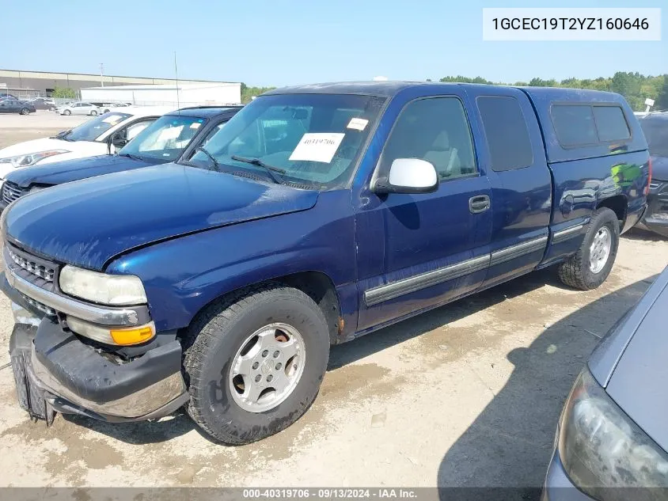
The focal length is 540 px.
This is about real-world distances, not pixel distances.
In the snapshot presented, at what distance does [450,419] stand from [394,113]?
187 cm

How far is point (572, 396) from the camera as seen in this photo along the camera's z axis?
185 cm

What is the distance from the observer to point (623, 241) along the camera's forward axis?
7.69m

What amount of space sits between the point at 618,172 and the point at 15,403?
17.3ft

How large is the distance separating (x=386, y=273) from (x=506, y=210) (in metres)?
1.24

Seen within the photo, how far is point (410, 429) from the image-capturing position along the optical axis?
3.07 meters

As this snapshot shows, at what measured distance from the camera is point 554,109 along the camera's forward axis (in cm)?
468

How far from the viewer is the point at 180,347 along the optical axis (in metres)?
2.47

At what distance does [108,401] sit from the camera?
2382 mm

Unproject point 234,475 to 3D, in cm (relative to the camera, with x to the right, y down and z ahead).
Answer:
(-49, 111, 269)

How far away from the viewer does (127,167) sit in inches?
241

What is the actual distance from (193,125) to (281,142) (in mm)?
3788

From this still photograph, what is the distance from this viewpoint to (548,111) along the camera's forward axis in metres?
4.59

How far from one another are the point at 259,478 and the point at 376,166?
5.90ft

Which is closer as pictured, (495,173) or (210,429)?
(210,429)

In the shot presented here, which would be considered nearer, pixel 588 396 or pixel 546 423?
pixel 588 396

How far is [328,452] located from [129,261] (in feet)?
4.69

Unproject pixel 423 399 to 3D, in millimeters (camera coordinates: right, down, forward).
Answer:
(555, 927, 3377)

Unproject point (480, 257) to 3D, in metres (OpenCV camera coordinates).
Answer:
(1.06, 0.05, 3.90)

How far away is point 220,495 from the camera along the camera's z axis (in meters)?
2.55

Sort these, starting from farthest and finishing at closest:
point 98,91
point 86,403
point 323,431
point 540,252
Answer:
point 98,91
point 540,252
point 323,431
point 86,403

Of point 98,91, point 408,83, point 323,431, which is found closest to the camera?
point 323,431

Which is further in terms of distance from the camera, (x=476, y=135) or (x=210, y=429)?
(x=476, y=135)
